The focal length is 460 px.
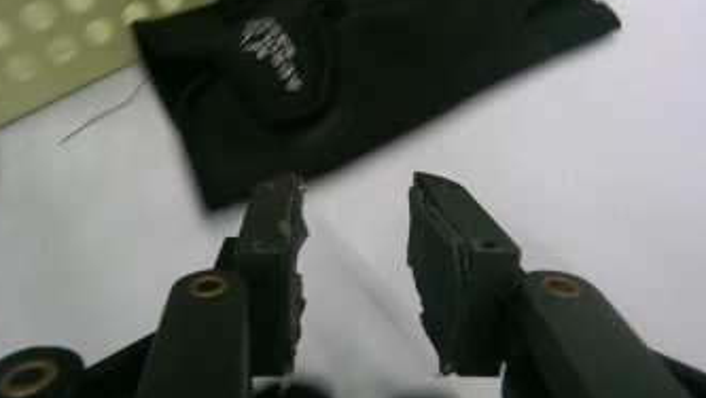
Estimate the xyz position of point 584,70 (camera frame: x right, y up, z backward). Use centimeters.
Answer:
(9.0, 5.0, -18.7)

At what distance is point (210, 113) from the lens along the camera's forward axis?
0.162 m

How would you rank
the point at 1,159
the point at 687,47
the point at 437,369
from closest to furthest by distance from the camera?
the point at 437,369
the point at 1,159
the point at 687,47

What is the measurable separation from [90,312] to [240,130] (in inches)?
2.98

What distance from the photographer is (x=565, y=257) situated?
150mm

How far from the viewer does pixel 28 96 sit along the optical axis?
159mm

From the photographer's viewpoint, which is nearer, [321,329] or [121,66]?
[321,329]

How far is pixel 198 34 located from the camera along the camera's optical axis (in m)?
0.166

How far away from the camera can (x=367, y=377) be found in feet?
0.428

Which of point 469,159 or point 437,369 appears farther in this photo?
point 469,159

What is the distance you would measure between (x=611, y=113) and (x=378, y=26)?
93 mm

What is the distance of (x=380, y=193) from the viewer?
0.517 ft

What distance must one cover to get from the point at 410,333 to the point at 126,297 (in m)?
0.087

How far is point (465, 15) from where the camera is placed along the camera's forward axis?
19.3 centimetres

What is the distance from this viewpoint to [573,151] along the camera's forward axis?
16.8 centimetres

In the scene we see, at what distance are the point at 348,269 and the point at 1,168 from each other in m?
0.132

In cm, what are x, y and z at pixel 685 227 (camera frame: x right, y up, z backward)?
(10.6, -0.9, -15.6)

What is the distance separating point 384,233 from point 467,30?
0.096m

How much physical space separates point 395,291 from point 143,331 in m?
0.077

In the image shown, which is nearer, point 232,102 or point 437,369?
point 437,369

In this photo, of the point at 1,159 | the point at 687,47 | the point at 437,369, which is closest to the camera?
the point at 437,369

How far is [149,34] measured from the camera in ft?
0.534

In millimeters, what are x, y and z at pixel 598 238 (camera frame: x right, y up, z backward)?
(78, -12, -153)
